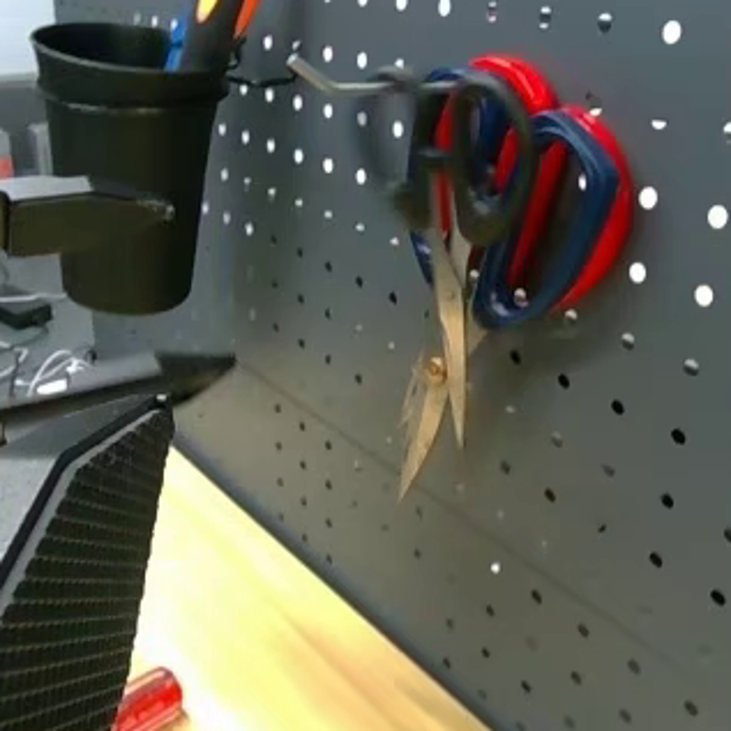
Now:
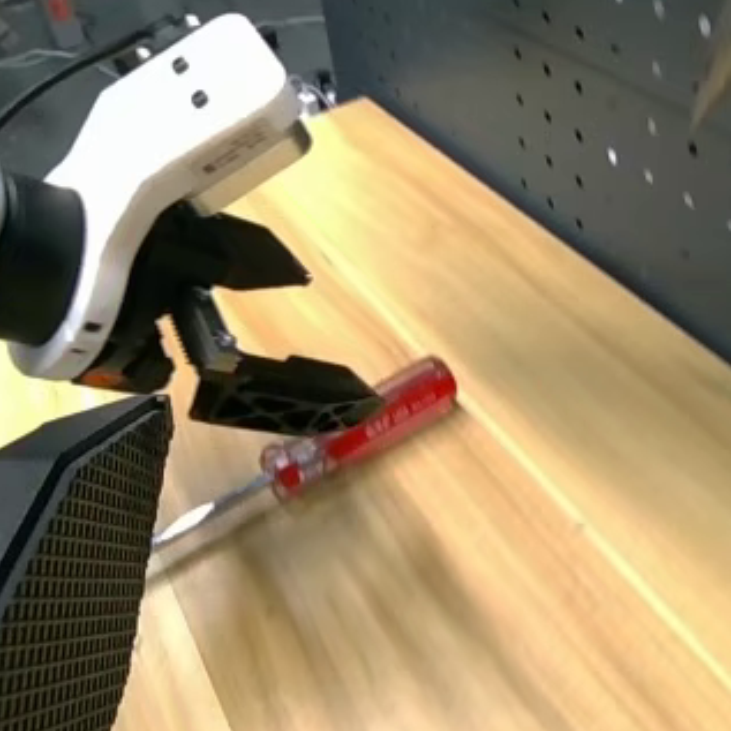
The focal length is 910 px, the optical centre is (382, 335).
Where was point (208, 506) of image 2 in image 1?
out of view
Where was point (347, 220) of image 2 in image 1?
hidden
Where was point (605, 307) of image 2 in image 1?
[322, 615]
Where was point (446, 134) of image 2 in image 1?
[195, 448]
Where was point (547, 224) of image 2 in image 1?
[278, 536]
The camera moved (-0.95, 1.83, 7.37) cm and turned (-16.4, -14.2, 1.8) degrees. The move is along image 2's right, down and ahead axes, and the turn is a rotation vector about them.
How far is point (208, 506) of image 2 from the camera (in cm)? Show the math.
Match in image 1: out of view, so can't triangulate
Depth ≈ 33.7 cm
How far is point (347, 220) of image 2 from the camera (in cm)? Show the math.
Match in image 1: hidden, so can't triangulate
Depth ≈ 48.8 cm
